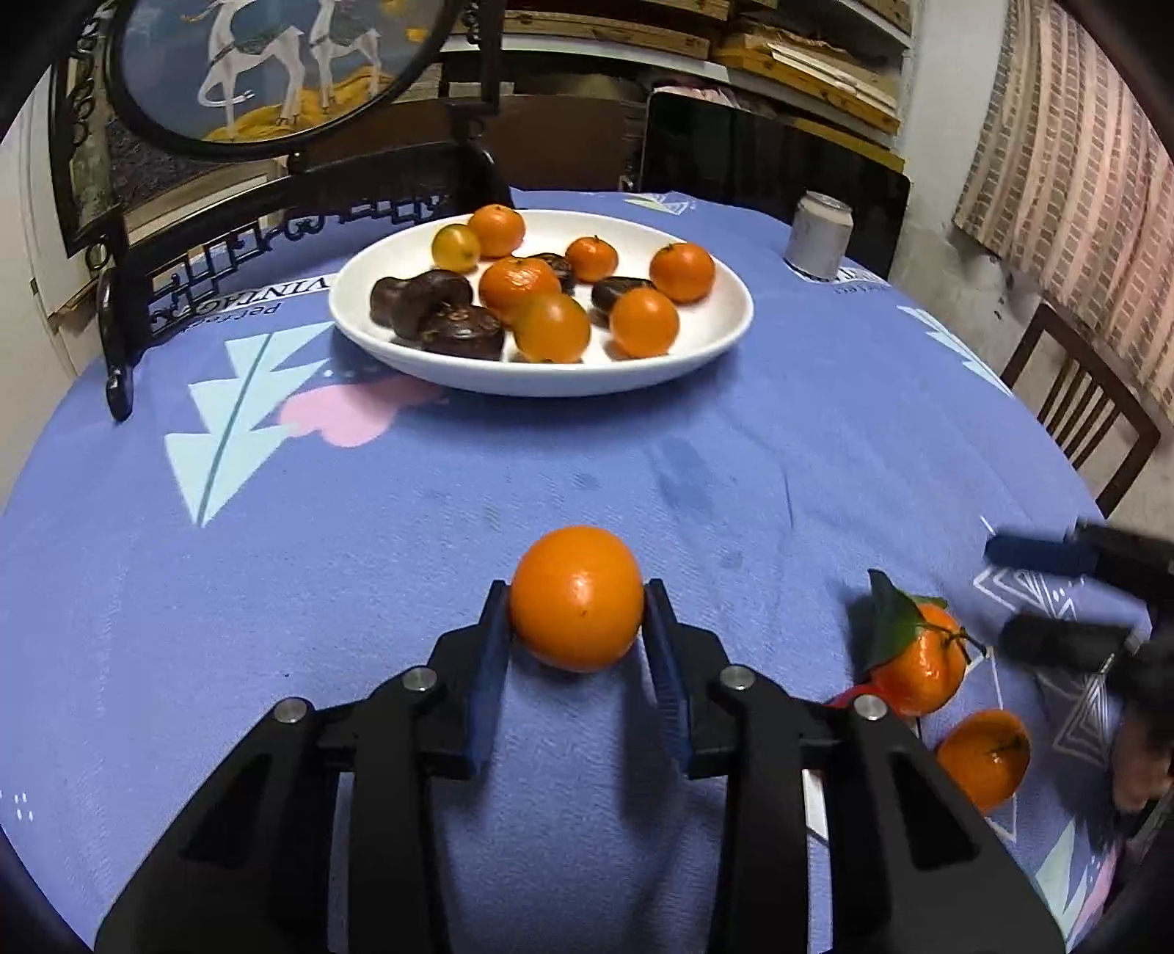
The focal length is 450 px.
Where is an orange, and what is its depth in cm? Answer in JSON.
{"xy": [577, 591], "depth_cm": 10.4}
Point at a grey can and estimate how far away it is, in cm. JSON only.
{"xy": [821, 230], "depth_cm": 36.7}
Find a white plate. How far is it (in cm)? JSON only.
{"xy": [593, 379], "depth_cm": 17.3}
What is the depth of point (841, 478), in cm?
19.8
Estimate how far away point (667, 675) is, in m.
0.085
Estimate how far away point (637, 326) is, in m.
0.209
